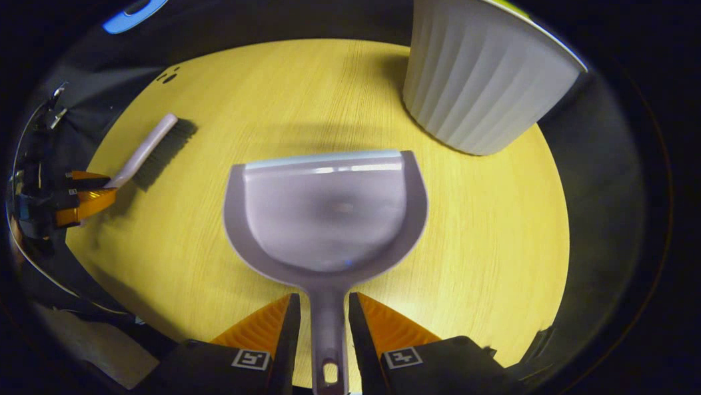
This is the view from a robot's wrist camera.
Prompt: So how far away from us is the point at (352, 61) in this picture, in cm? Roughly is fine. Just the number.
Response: 29

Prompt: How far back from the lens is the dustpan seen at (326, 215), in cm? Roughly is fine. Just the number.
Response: 17

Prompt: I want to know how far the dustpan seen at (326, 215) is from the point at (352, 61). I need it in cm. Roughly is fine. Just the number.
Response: 30

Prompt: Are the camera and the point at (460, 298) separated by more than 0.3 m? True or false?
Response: false

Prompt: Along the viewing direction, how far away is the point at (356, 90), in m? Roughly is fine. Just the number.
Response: 0.25

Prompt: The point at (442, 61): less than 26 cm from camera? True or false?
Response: true

